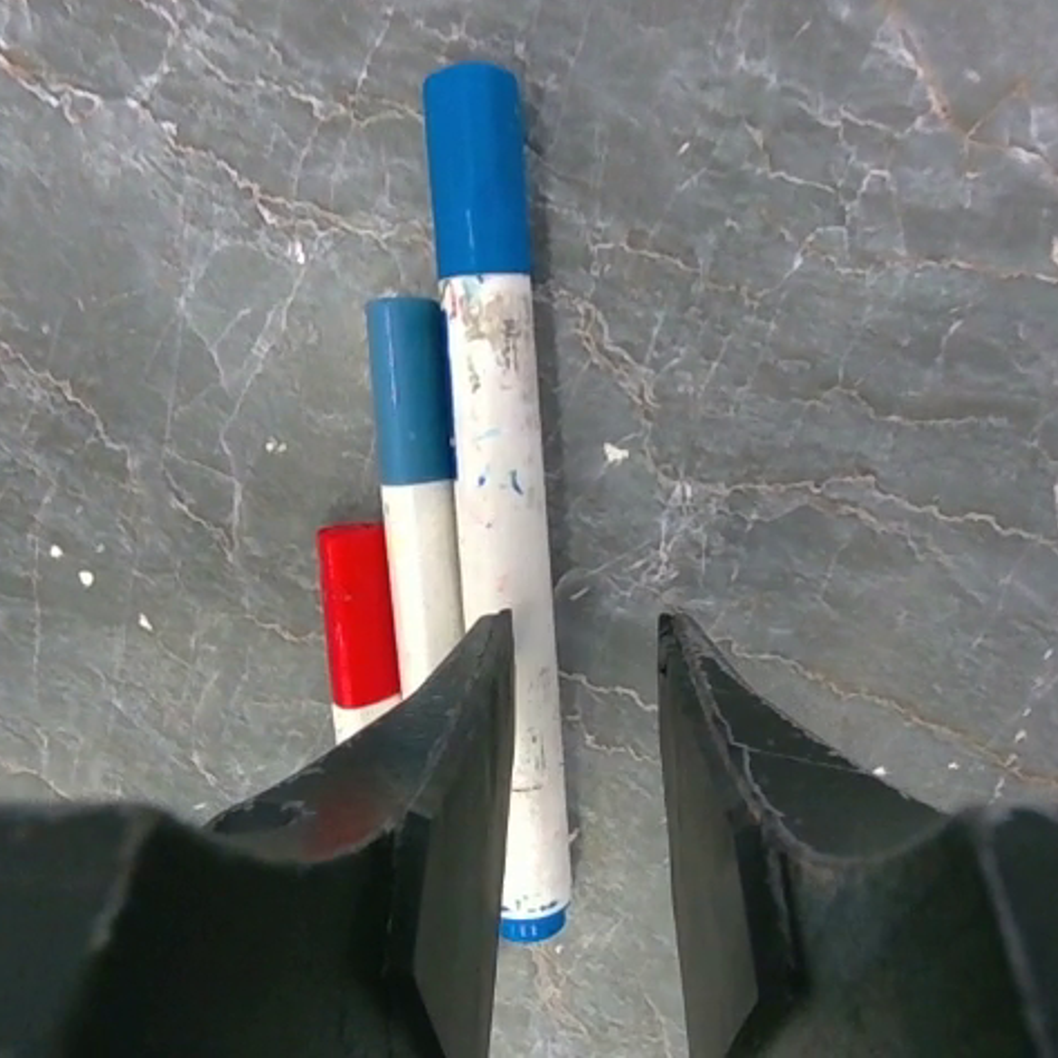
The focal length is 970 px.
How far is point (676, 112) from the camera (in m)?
0.16
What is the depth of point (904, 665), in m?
0.17
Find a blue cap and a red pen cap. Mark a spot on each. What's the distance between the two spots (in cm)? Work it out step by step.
Blue cap: at (473, 95), depth ~ 14.6 cm
Red pen cap: at (354, 564), depth ~ 16.3 cm
Gap across the image ~ 7.5 cm
Depth gap = 16.3 - 14.6 = 1.7 cm
Distance = sqrt(gap across the image**2 + depth gap**2) = sqrt(7.5**2 + 1.7**2) = 7.7 cm
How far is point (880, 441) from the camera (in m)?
0.16
